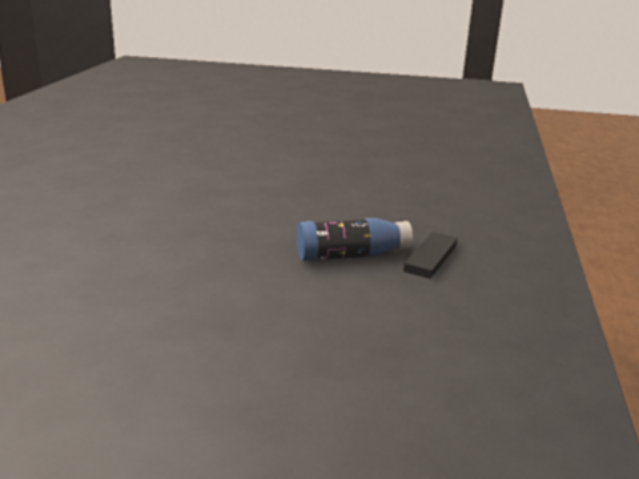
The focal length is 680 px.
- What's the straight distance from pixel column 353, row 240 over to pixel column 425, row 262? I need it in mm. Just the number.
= 81
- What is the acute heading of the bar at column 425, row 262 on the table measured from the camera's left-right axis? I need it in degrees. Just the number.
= 63
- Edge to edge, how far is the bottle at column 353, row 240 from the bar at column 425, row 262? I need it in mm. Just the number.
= 7
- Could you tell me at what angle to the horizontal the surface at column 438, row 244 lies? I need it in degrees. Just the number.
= 0
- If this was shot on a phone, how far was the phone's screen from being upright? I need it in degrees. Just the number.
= 25
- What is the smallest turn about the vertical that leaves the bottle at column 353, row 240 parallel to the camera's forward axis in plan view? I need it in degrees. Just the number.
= 76
